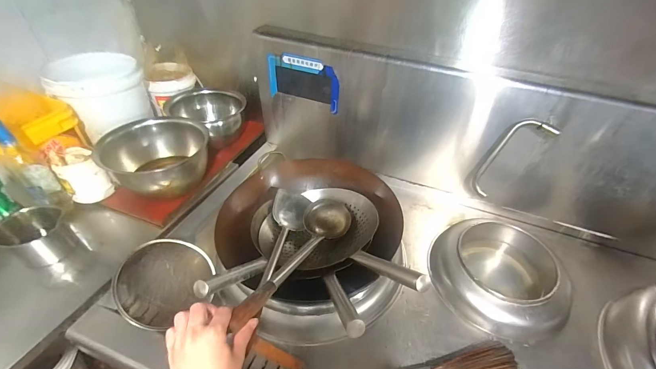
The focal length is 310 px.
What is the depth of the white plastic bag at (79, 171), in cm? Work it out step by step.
Opposite edges: (65, 149), (100, 201)
Actual size ≈ 18.1 cm
Size in the image = √((100 − 65)² + (201 − 149)²) = 63 px
Distance from the camera = focal length × actual size ÷ size in the image = 310 × 18.1 ÷ 63 = 89.1 cm
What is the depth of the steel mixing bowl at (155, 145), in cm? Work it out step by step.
Opposite edges: (92, 157), (208, 157)
Actual size ≈ 34.4 cm
Size in the image = 208 − 92 = 116 px
Distance from the camera = focal length × actual size ÷ size in the image = 310 × 34.4 ÷ 116 = 91.9 cm
